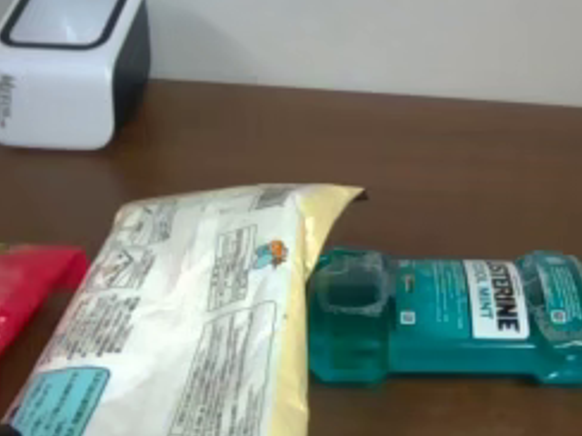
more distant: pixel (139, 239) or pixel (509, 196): pixel (509, 196)
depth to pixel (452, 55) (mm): 598
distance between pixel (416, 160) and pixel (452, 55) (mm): 124
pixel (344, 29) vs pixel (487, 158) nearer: pixel (487, 158)
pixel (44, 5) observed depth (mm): 563
